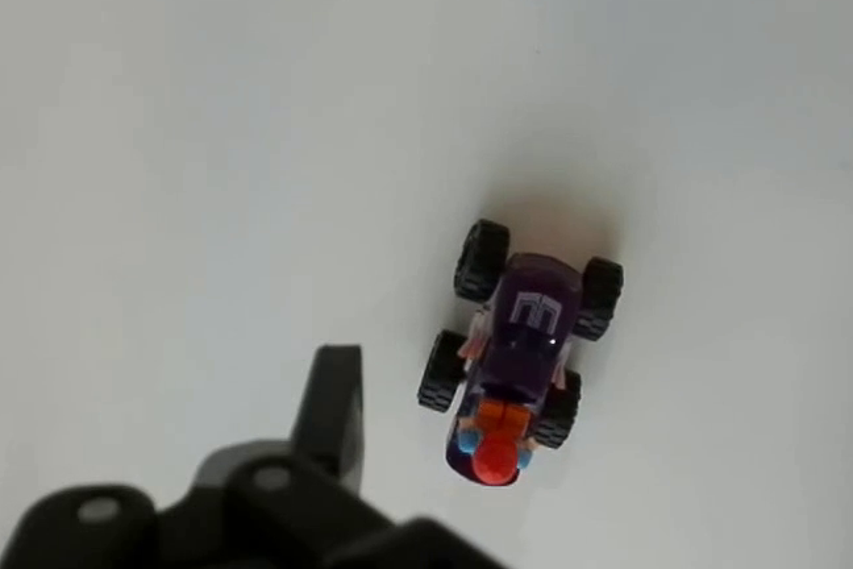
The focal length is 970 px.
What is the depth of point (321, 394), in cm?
13.9
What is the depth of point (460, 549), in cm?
9.5
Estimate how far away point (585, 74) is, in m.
0.319
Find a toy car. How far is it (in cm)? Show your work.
Pixel: (546, 306)
Edges: (472, 479), (546, 255)
Size in pixels = √((546 - 472)² + (479 - 255)²) = 236 px
Physical size ≈ 7.3 cm
Distance from the camera = focal length · physical size / size in pixels = 970 · 7.3 / 236 = 30.0 cm
